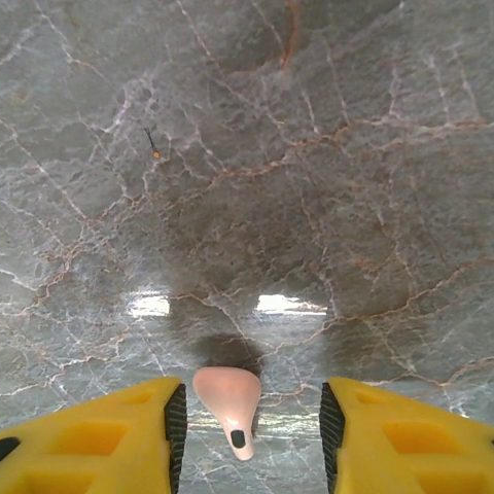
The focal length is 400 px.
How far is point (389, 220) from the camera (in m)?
0.080
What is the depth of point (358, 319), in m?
0.091
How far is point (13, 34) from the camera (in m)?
0.076
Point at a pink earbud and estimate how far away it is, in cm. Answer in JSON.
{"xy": [230, 399], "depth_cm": 9.3}
